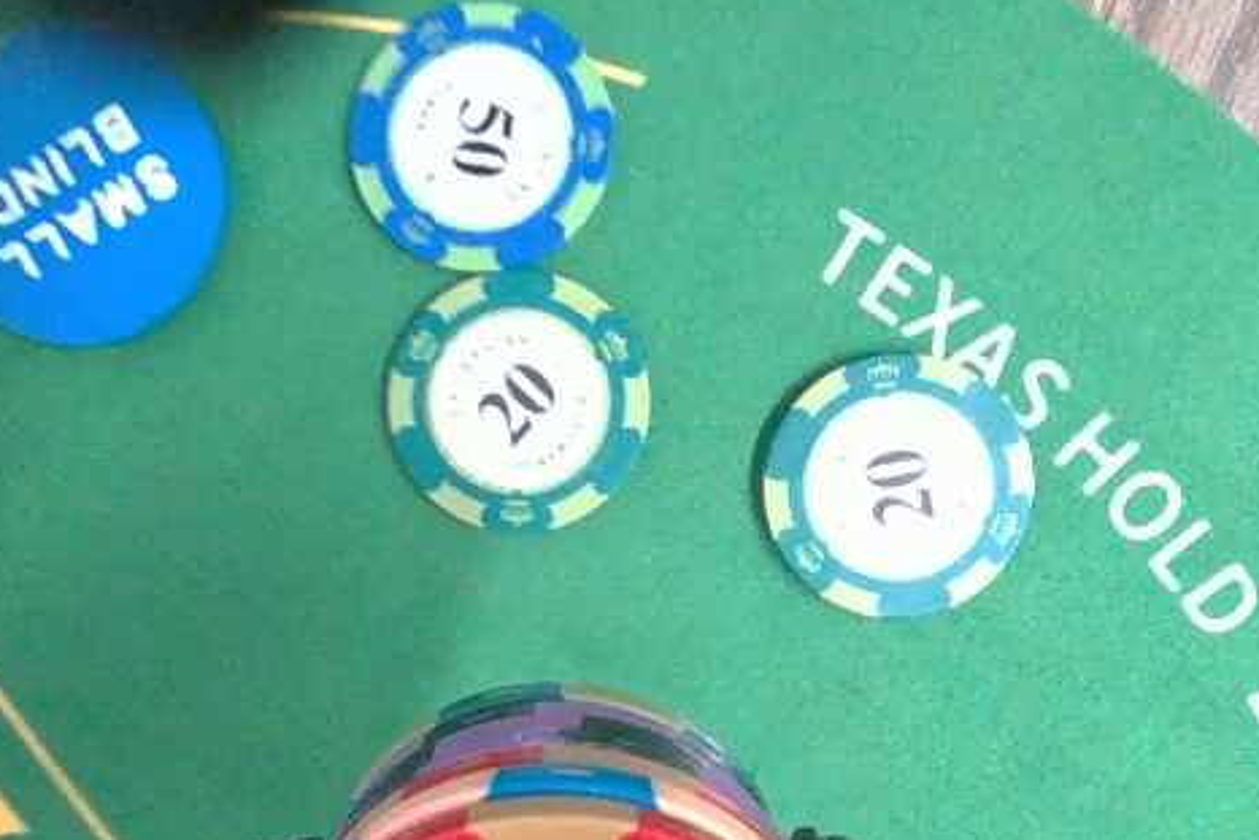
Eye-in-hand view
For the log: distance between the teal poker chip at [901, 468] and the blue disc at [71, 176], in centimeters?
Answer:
13.5 cm
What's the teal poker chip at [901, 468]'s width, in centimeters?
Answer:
4.0 cm
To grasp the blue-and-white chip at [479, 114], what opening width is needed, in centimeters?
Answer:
4.0 cm
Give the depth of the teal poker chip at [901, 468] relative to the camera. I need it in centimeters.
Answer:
15.9 cm
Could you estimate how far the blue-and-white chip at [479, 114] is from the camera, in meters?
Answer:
0.159 m
